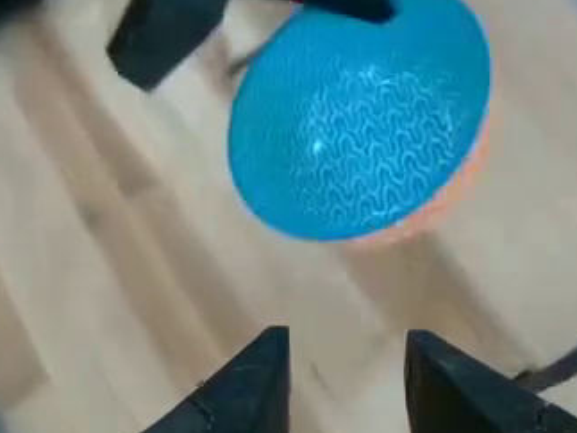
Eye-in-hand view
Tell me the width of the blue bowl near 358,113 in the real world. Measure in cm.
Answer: 12.1
